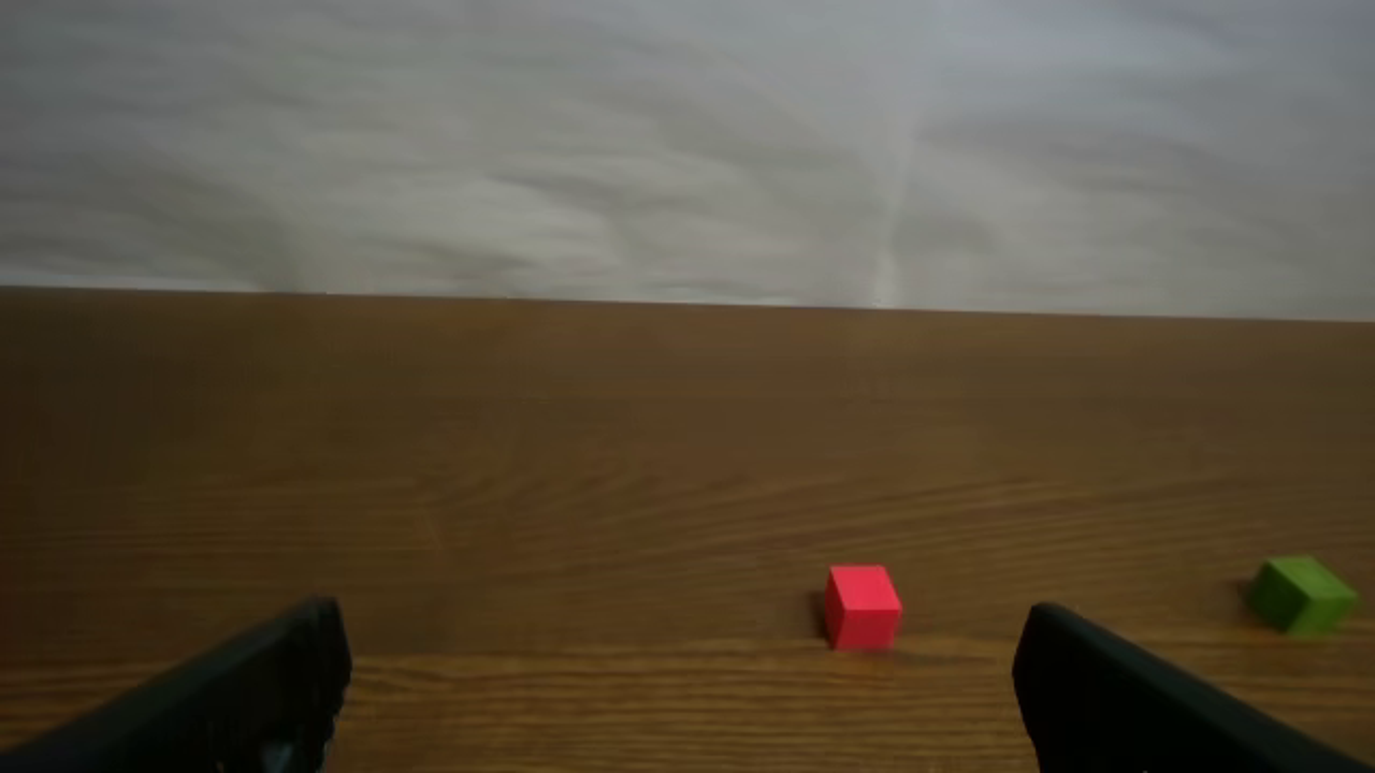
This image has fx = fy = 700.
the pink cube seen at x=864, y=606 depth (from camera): 30.5 centimetres
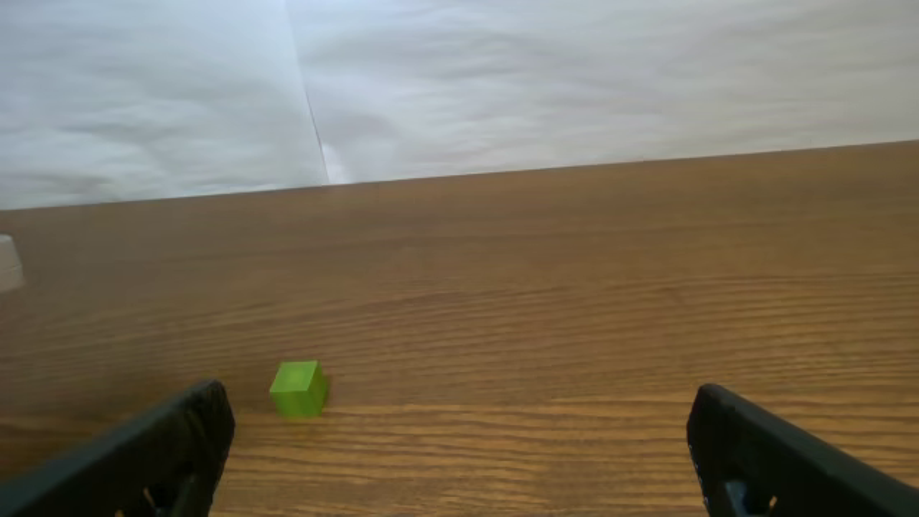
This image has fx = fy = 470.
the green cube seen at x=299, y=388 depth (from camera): 30.4 centimetres
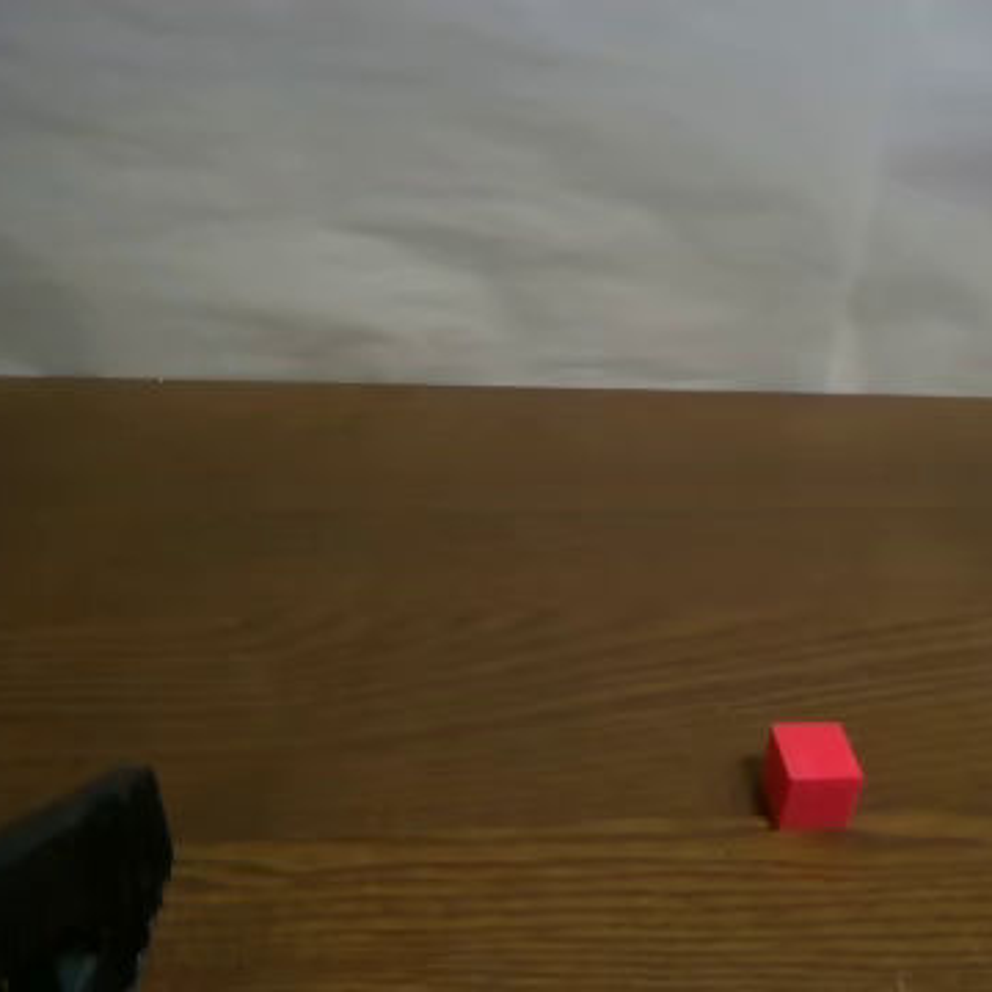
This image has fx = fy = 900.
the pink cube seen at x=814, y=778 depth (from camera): 30.6 centimetres
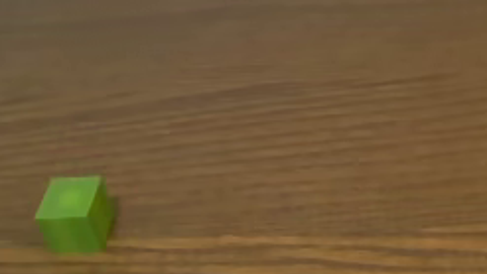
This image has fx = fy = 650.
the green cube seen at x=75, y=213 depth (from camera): 30.4 centimetres
